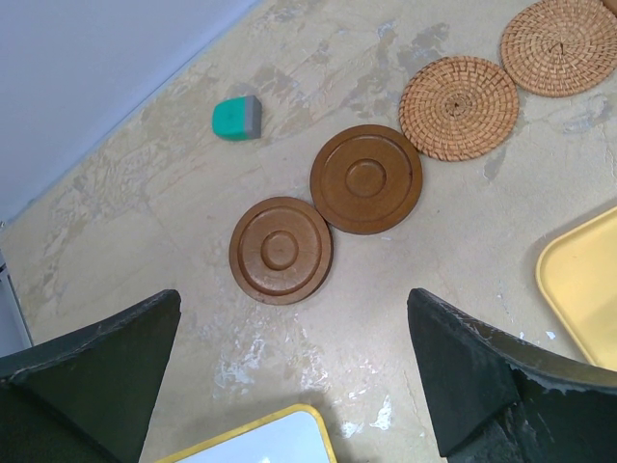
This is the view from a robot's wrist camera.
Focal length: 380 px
how far away is point column 539, row 194 from the camera in this shot
Answer:
about 32.5 cm
Estimate depth: point column 12, row 146.
Answer:
about 45.3 cm
Point column 23, row 109 vs point column 435, row 417: is the first one nearer the camera? (Y/N)
Answer:
N
